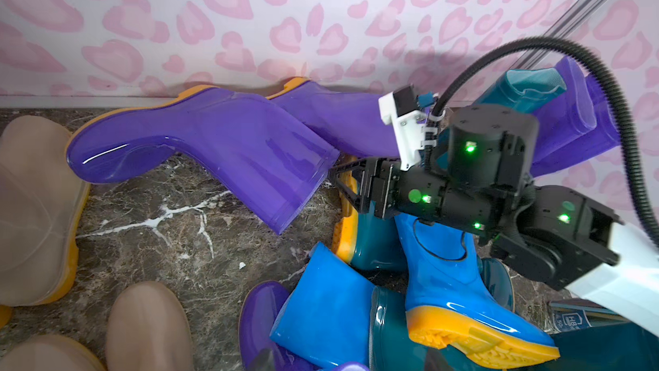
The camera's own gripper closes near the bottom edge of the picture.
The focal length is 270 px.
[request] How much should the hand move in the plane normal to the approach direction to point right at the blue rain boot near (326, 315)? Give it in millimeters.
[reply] 30 to the left; 204 down
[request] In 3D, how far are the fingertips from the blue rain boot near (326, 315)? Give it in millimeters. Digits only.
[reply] 294
